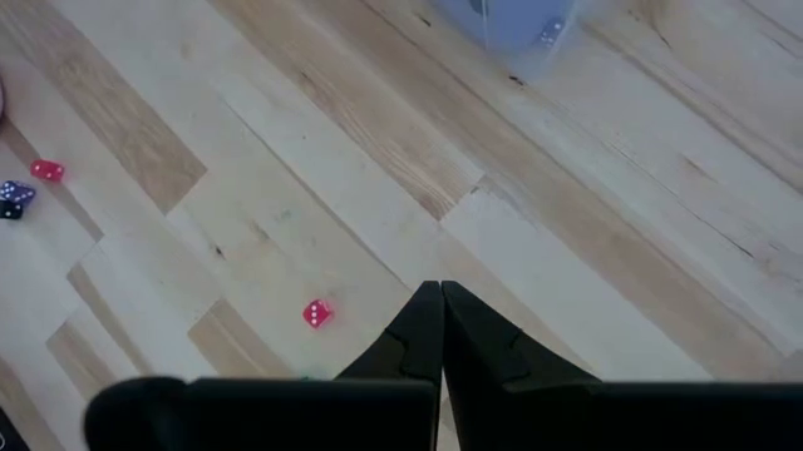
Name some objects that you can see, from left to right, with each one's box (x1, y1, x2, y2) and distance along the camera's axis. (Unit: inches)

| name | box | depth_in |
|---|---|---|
| red die | [30, 159, 64, 182] | 12.0 |
| red die | [302, 299, 334, 328] | 10.1 |
| clear plastic container | [432, 0, 578, 80] | 10.6 |

